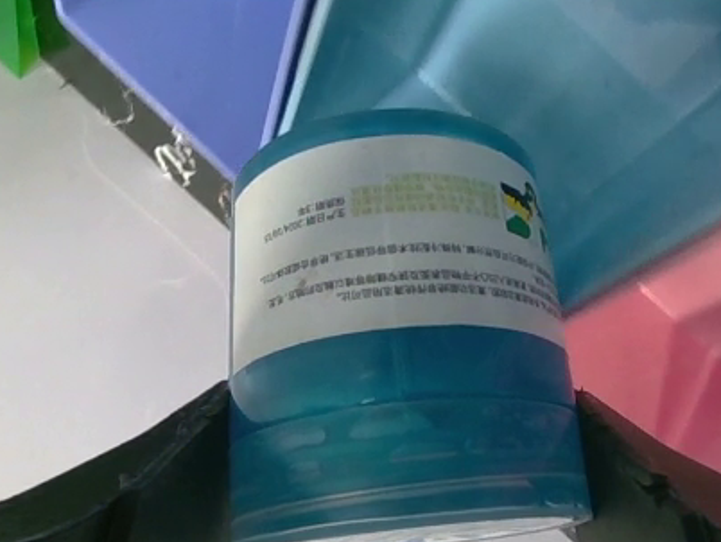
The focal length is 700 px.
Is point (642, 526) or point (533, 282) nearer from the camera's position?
point (642, 526)

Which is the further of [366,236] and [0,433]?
[0,433]

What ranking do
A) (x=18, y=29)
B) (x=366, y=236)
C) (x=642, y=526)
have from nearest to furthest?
1. (x=642, y=526)
2. (x=366, y=236)
3. (x=18, y=29)

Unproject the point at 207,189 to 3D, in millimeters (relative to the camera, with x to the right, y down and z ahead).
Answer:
(-86, -46, 409)

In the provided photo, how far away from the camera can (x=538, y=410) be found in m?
0.109

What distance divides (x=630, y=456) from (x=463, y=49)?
137mm

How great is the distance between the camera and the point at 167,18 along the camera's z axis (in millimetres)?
202

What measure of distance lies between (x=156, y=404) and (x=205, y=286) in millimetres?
73

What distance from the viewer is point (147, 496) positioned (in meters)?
0.087

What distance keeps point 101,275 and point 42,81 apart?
12.1cm

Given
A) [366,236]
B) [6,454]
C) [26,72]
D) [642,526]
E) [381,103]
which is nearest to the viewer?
[642,526]

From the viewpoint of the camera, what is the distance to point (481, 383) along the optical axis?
10.5cm

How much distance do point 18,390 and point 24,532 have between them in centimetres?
33.2

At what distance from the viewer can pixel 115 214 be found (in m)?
0.416

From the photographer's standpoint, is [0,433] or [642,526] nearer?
[642,526]

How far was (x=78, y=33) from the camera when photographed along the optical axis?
194mm

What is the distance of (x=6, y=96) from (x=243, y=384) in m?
0.369

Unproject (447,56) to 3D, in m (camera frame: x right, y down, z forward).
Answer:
(0.026, -0.062, 0.206)

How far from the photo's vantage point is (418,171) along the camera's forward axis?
11.9 centimetres

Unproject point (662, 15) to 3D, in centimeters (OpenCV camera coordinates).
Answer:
(6.9, -5.8, 15.6)

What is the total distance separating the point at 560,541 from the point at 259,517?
1.275 ft

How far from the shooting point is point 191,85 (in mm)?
197

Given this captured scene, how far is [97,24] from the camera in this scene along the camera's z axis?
195mm
